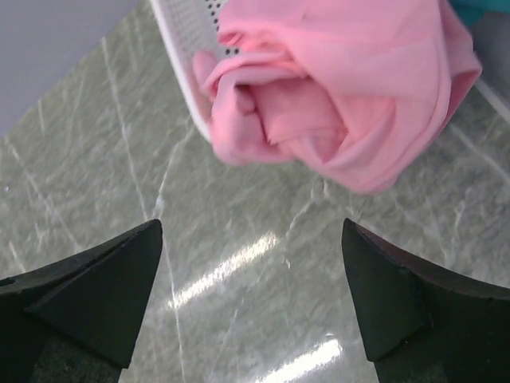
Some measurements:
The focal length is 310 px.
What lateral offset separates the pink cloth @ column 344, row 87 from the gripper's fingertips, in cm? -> right 6.0
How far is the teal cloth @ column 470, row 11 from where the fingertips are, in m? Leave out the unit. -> 0.227
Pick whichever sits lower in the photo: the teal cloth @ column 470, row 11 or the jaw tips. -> the jaw tips
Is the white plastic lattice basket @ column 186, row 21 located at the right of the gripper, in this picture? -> nope
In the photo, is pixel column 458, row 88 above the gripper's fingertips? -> yep
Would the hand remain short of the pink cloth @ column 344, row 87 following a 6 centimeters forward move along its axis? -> yep
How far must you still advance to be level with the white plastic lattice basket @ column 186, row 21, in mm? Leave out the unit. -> 301
